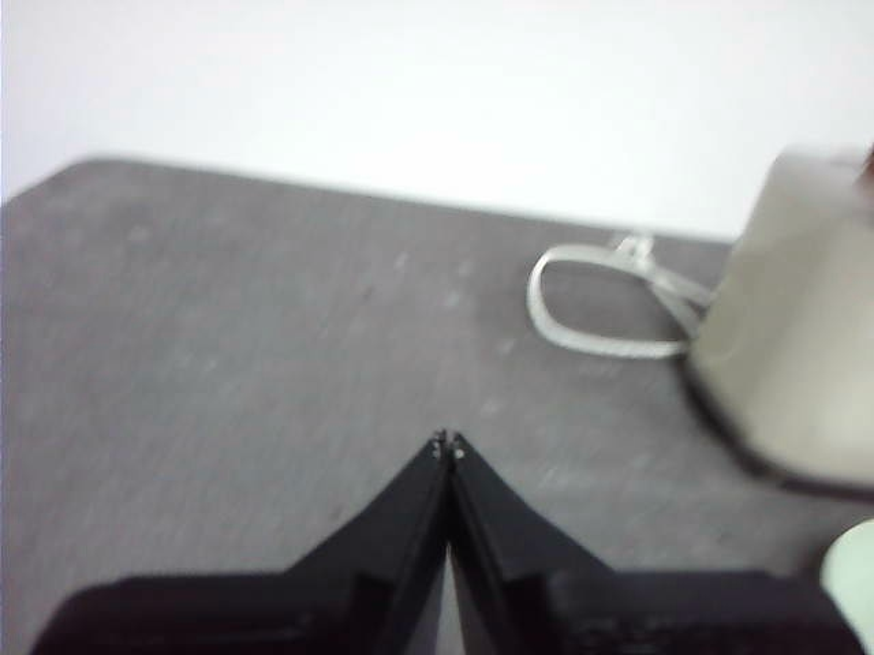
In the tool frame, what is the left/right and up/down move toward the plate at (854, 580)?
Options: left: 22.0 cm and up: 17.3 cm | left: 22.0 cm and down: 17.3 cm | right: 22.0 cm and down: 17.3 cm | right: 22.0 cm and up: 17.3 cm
right: 22.0 cm and down: 17.3 cm
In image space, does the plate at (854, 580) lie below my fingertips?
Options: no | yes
yes
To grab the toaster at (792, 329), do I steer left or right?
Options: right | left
right
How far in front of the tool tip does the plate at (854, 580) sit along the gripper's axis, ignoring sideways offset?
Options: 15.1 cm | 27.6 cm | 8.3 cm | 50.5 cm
15.1 cm
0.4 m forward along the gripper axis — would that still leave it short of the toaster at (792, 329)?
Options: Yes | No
No
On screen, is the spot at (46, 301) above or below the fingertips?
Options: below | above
above
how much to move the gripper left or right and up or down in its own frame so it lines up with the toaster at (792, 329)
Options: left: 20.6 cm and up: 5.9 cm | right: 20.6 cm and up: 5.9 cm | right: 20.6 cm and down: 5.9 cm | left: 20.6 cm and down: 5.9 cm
right: 20.6 cm and down: 5.9 cm
